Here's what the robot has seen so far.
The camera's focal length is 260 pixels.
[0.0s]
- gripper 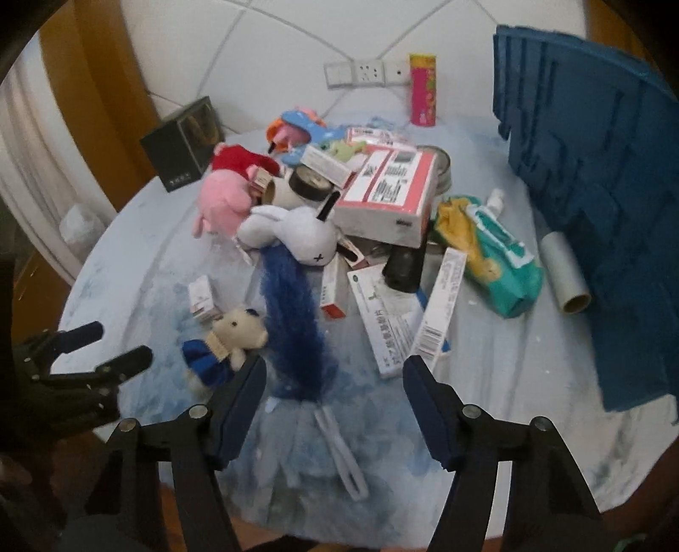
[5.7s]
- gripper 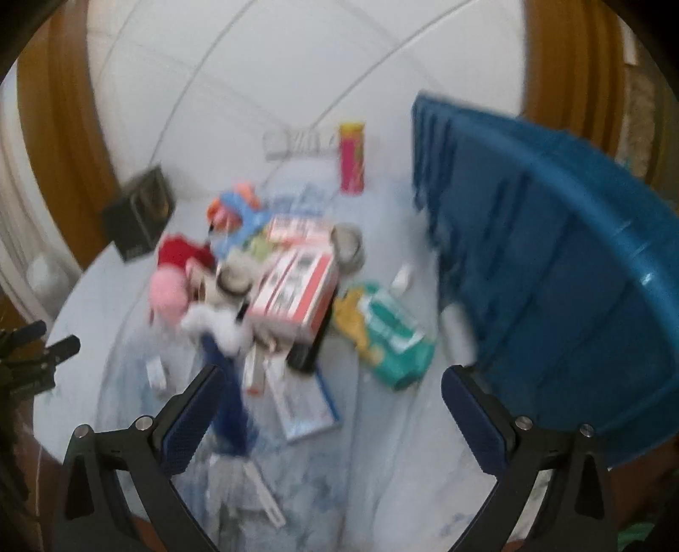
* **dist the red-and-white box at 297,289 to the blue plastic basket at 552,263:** 11 inches
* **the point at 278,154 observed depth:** 28 inches
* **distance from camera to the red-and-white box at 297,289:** 12 inches
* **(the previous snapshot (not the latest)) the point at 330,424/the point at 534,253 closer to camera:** the point at 330,424
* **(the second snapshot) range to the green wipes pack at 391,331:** 13 inches
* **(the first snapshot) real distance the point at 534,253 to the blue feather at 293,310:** 12 inches
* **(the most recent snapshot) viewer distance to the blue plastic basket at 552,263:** 5 inches
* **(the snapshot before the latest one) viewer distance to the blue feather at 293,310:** 11 inches
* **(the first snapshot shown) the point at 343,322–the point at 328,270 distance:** 2 inches
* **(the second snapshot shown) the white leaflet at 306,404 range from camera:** 12 inches
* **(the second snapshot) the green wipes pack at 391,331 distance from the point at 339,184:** 22 inches
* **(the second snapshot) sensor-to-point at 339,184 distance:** 30 inches
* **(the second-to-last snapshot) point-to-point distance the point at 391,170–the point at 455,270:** 5 inches
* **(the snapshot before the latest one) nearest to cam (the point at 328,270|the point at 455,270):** the point at 455,270
